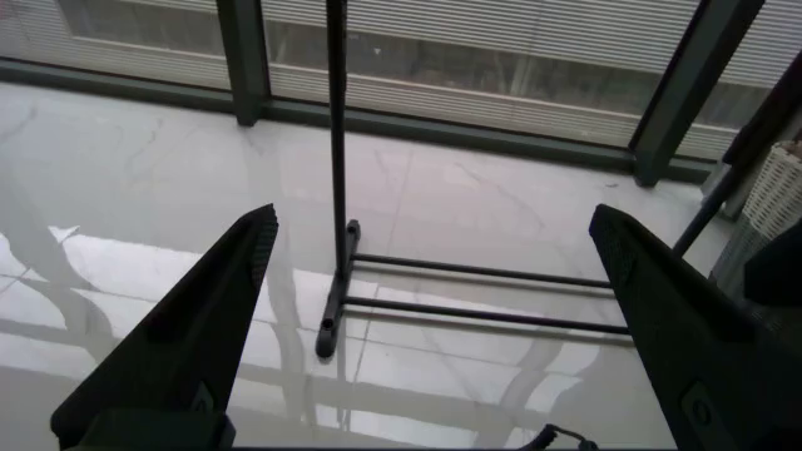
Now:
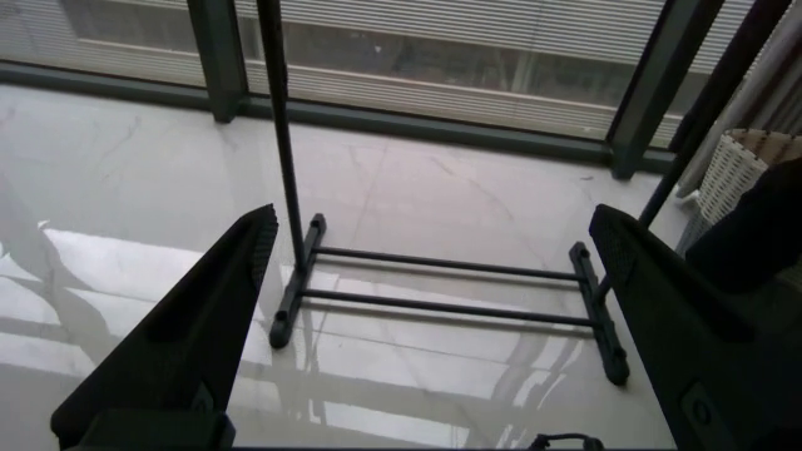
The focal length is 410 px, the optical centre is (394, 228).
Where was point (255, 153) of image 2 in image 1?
[281, 157]
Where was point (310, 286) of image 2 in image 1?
[351, 293]
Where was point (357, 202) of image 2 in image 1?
[389, 208]
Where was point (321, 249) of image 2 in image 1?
[358, 256]
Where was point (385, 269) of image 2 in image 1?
[423, 277]
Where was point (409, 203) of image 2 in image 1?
[440, 209]
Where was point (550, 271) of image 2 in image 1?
[586, 279]
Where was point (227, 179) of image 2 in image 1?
[256, 184]
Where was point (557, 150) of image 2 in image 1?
[580, 157]
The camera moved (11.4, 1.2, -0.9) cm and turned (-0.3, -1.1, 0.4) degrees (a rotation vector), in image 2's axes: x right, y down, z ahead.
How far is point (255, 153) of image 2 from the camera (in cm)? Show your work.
In image 1: (281, 157)
Lens distortion: small
With the camera's turn undone = (281, 157) rotated by (0.3, 1.1, -0.4) degrees = (289, 156)
Shift in x = 289 − 255 = 34 px
Pixels from centre = 289 − 394 = -105 px
Depth = (focal length × move right − pixels from centre × move ahead) ÷ shift = (410 × 11.4 − (-105) × (-0.9)) ÷ 34 = (4674 − 94.5) ÷ 34 = 4579.5 ÷ 34 = 134.7 cm
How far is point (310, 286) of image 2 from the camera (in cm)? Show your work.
In image 1: (351, 293)
Lens distortion: small
With the camera's turn undone = (351, 293) rotated by (0.3, 1.1, -0.4) degrees = (359, 291)
Shift in x = 359 − 310 = 49 px
Pixels from centre = 359 − 394 = -35 px
Depth = (focal length × move right − pixels from centre × move ahead) ÷ shift = (410 × 11.4 − (-35) × (-0.9)) ÷ 49 = (4674 − 31.5) ÷ 49 = 4642.5 ÷ 49 = 94.7 cm
